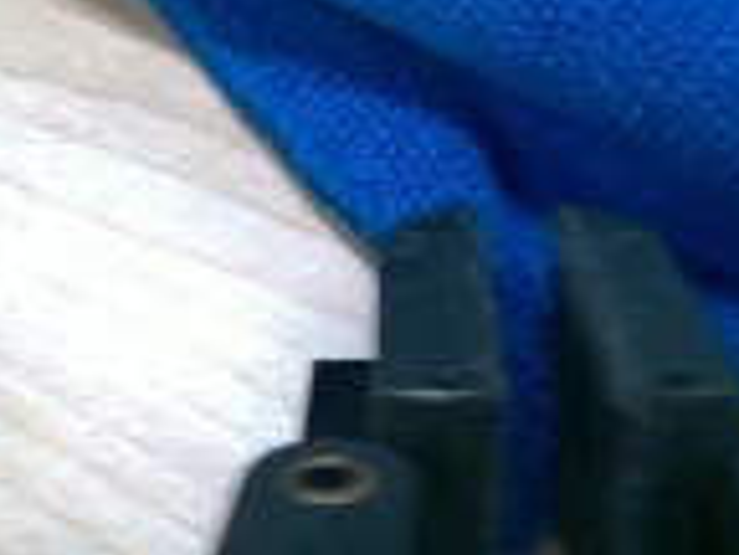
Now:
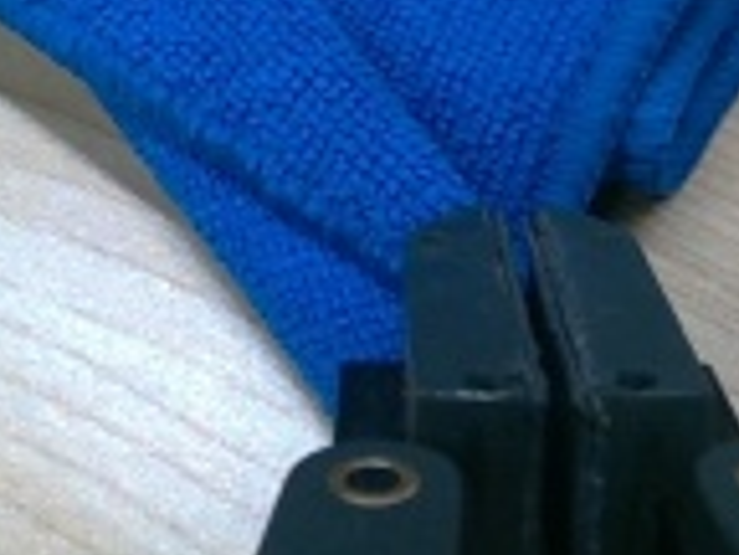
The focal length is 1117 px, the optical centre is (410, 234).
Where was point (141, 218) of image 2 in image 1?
hidden
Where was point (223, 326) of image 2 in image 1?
hidden
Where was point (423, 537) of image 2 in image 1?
on the gripper
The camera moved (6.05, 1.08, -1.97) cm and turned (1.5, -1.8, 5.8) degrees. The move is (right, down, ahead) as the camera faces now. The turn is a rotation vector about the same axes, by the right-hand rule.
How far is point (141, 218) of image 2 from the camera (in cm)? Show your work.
Same point in image 1: hidden, so can't triangulate
Depth: about 13.8 cm
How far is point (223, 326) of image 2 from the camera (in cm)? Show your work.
Same point in image 1: hidden, so can't triangulate
Depth: about 12.6 cm
